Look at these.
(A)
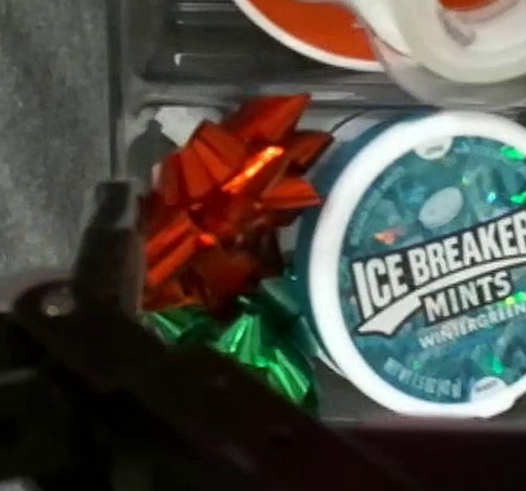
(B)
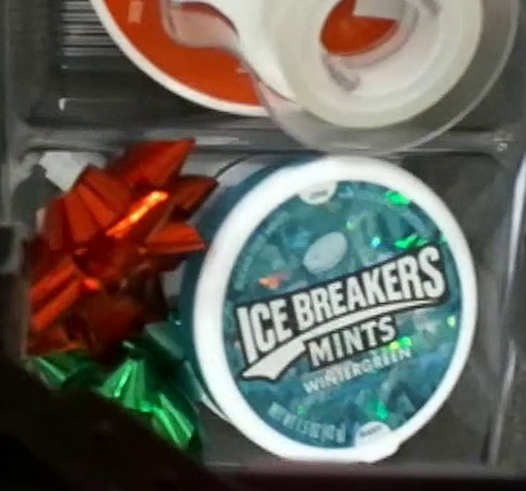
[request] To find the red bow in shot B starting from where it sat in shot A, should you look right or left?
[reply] left
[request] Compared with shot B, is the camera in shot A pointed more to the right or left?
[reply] left
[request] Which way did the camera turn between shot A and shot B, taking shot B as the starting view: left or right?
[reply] left
